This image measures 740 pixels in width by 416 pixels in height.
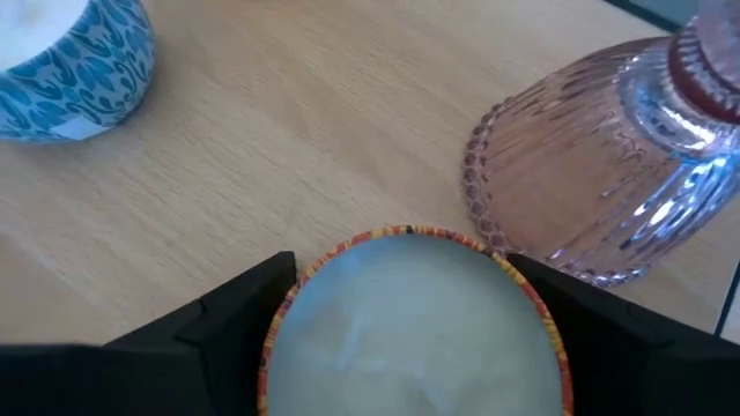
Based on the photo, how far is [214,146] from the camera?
12.5cm

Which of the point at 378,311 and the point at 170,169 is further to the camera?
the point at 170,169

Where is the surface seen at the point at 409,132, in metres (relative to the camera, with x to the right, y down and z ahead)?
(0.014, -0.026, 0.133)

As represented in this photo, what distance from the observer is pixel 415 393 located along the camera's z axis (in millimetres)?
74

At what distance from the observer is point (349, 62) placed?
140 mm

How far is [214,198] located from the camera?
0.12 m

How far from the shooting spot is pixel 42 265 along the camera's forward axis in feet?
0.36

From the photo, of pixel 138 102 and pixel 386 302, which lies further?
pixel 138 102

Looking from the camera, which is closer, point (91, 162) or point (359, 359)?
point (359, 359)

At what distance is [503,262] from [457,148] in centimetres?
6.3

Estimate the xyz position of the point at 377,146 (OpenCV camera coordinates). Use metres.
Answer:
(0.003, -0.021, 0.130)

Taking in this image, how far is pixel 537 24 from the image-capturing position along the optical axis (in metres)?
0.15

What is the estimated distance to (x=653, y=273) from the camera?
0.393 ft

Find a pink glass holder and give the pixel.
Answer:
(601, 163)

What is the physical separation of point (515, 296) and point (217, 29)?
0.14m

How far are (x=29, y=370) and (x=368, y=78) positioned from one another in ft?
0.41

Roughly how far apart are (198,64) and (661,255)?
0.16m

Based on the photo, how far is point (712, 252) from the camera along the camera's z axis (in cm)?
12.3

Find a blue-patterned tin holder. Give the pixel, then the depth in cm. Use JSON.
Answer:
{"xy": [69, 58], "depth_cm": 9.4}
